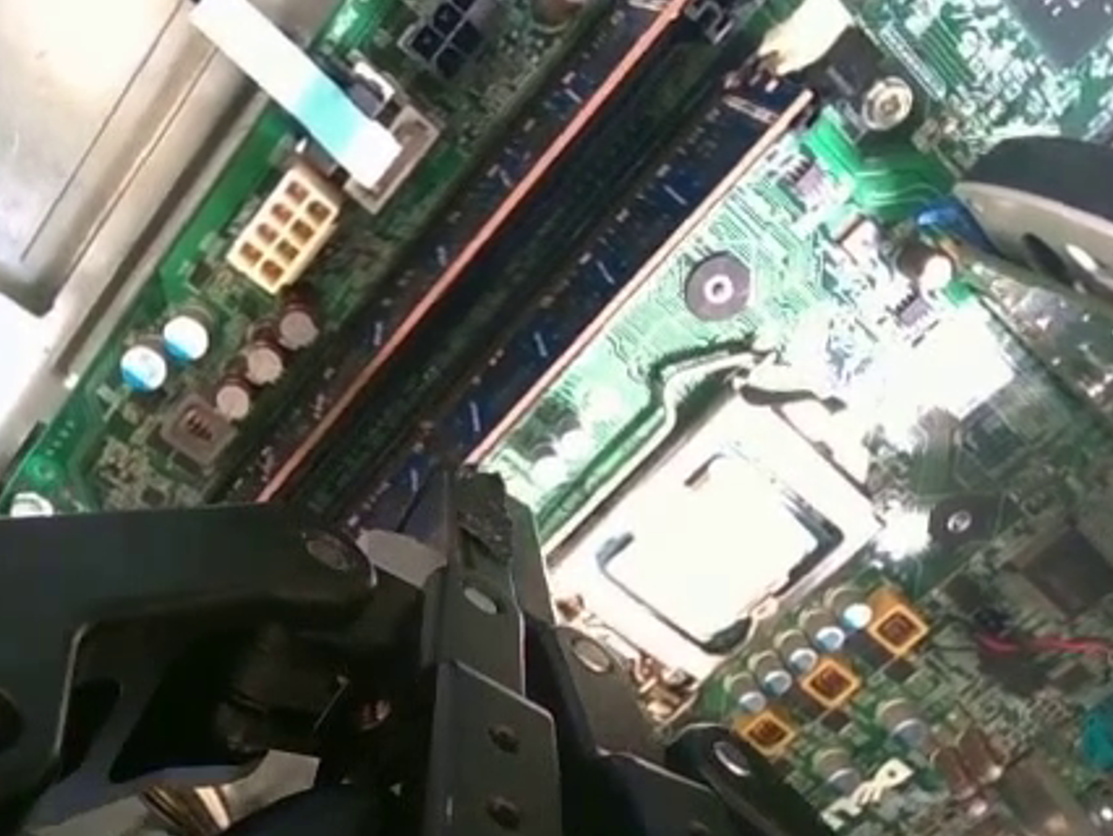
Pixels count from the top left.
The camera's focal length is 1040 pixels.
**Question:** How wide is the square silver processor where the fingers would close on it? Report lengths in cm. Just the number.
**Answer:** 6

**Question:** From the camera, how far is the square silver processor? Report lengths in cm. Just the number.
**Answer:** 21

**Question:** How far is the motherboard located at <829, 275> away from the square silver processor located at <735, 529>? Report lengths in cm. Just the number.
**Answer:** 5

